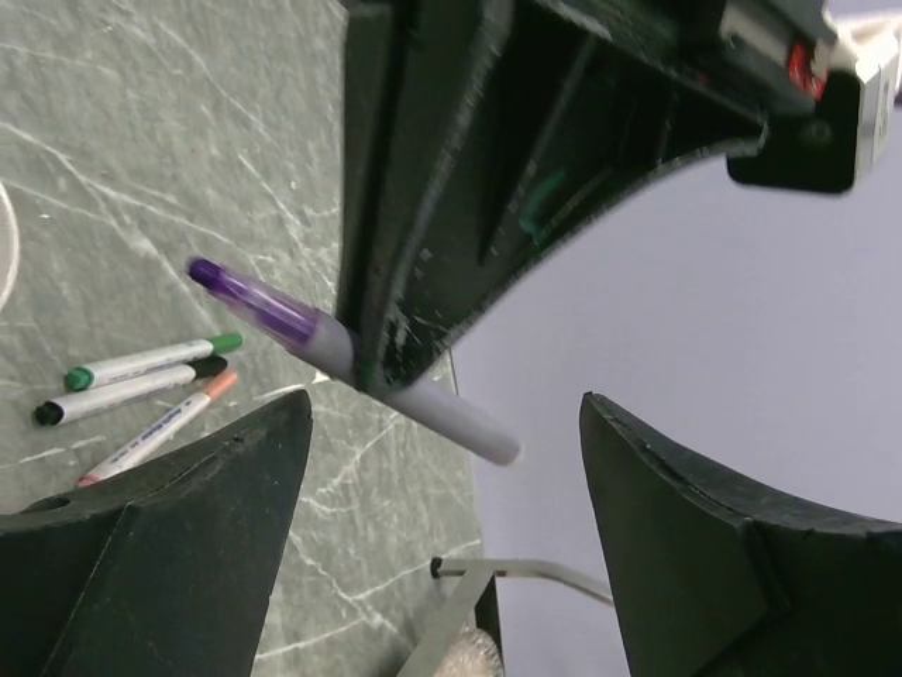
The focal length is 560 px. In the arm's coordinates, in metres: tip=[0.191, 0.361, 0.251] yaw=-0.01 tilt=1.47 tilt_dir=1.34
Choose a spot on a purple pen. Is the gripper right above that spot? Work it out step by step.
Purple pen: at (312, 334)
Going straight down, the gripper lands at: (441, 404)
Offset right in the picture ≈ -0.049 m
Offset up in the picture ≈ 0.000 m
Picture right, in the arm's axes = (cos(yaw), sin(yaw)) = (cos(-0.01), sin(-0.01)) = (1.000, -0.010)
Picture up, in the arm's axes = (-sin(yaw), cos(yaw)) = (0.010, 1.000)
Move = offset right * picture right + offset up * picture up = -0.049 * (1.000, -0.010) + 0.000 * (0.010, 1.000) = (-0.049, 0.000) m
Target = tip + move = (0.191, 0.361) + (-0.049, 0.000) = (0.142, 0.361) m
Length of the move = sqrt((-0.049)^2 + 0.000^2) = 0.049 m
Lined up (within 0.02 m)? 0.049 >= 0.02, so no
